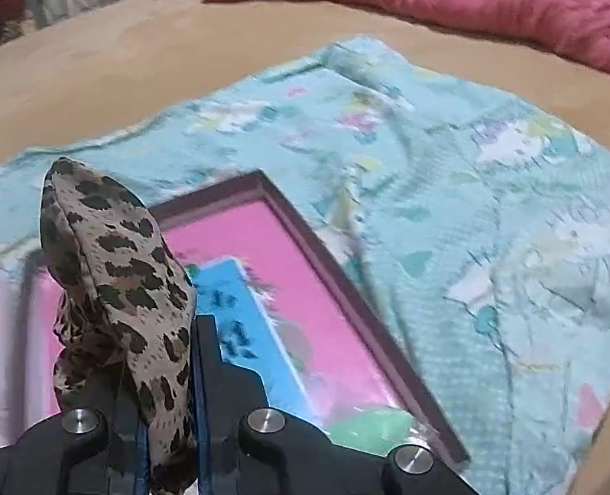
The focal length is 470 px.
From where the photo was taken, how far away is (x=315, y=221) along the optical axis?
0.395 m

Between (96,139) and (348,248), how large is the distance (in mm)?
420

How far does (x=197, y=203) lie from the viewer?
16.10 inches

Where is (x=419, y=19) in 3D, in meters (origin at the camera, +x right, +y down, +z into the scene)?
(0.214, -0.373, 0.724)

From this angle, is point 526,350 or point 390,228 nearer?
point 526,350

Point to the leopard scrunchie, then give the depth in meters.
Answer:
(121, 263), 0.094 meters

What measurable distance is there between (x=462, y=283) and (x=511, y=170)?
139mm

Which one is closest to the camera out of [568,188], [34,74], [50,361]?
[50,361]

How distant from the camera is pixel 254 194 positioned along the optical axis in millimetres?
419

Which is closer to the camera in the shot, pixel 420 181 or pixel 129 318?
pixel 129 318

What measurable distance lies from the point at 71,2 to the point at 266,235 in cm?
269.5

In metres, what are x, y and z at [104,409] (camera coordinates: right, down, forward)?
(-0.036, 0.031, 0.079)

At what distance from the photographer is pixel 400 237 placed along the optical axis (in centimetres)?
35.8

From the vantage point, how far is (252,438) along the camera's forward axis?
77 millimetres

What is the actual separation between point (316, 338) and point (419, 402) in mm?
88

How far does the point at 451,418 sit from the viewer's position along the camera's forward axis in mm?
248

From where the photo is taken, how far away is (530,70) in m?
0.537

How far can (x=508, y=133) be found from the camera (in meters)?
0.428
